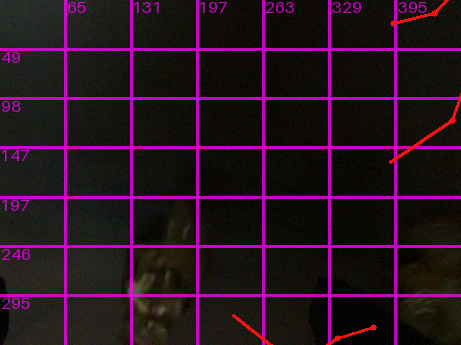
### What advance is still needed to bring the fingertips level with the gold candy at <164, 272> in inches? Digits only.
1.0

